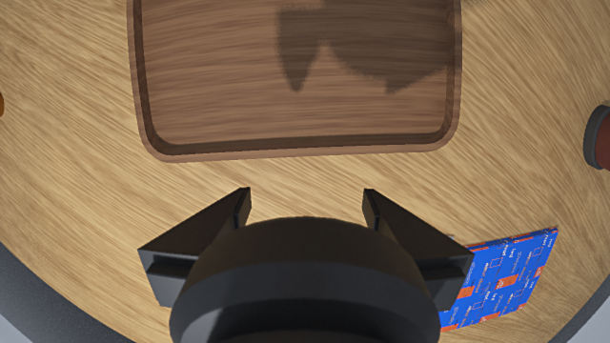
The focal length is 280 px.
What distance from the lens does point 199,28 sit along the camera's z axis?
0.204 meters

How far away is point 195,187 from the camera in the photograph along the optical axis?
260 millimetres

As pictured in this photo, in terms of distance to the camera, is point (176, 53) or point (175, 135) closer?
point (176, 53)

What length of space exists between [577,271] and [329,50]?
589 mm

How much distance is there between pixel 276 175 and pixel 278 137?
0.121 ft

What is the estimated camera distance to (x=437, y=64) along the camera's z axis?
0.710 ft

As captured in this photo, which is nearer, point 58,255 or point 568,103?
point 568,103

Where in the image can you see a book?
[499,277]

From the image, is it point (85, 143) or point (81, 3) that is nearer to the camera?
point (81, 3)

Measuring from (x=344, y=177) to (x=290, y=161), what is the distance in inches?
2.05

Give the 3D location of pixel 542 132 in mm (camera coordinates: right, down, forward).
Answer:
(272, -44, 240)

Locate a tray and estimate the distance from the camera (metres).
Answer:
(294,77), 0.222 metres

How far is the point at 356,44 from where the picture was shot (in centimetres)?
21.2

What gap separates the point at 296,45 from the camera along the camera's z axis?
0.212 meters

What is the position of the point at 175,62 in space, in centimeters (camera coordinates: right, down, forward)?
(-11.2, -9.5, 21.4)

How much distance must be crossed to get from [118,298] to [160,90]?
12.57 inches

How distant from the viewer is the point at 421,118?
23.4cm

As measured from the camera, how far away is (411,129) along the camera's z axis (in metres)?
0.238

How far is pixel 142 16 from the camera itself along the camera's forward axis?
0.197m
